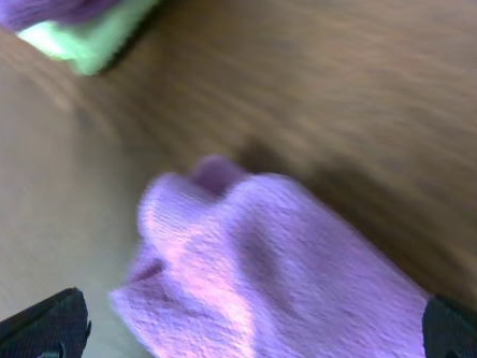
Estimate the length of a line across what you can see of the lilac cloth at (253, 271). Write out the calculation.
Physical size: about 12.7 cm
Endpoints: (130, 272), (398, 271)
Size in the image = sqrt((398 - 130)^2 + (272 - 271)^2) = 268 px
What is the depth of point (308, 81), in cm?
20.6
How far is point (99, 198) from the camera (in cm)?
24.4
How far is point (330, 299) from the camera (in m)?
0.134
